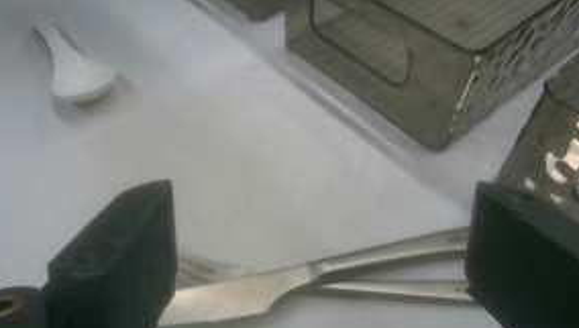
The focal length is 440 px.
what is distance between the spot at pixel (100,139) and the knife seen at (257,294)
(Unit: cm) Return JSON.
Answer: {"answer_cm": 15.7}
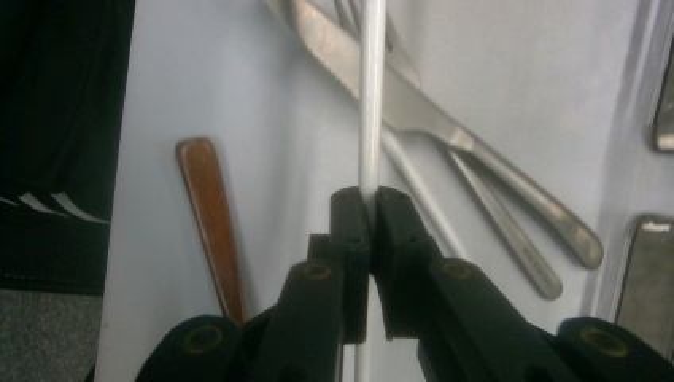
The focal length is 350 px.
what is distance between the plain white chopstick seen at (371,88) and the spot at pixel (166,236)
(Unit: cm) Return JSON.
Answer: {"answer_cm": 11.8}
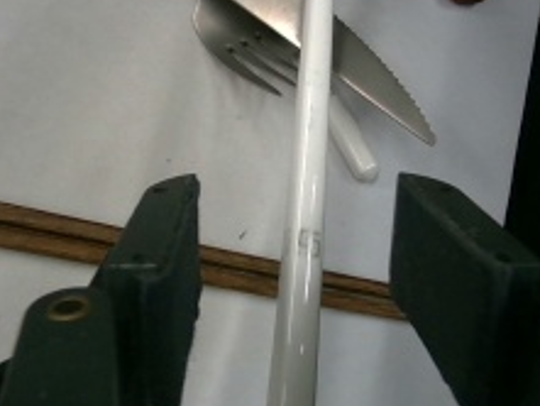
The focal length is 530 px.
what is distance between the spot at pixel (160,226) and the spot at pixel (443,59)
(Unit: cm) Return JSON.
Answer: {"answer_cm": 15.2}
